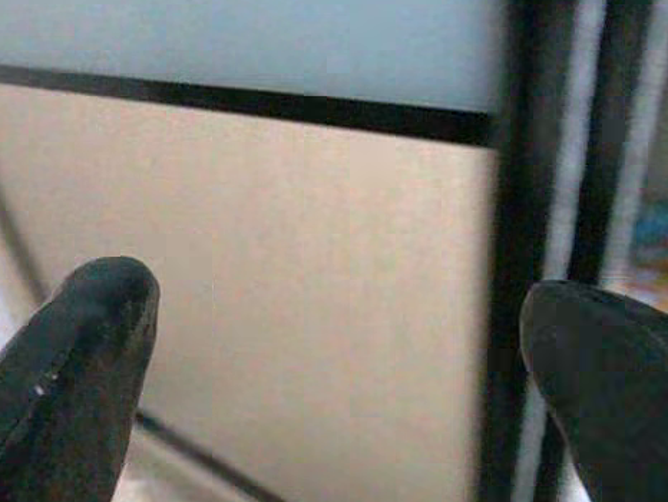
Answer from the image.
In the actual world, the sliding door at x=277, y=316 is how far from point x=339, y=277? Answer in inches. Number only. 3.9
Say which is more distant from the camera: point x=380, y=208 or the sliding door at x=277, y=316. sliding door at x=277, y=316
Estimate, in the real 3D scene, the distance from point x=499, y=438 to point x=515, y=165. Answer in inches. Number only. 9.1
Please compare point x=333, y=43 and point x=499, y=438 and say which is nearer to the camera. point x=333, y=43
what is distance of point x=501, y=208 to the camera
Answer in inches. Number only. 14.0
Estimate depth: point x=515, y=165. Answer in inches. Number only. 13.4
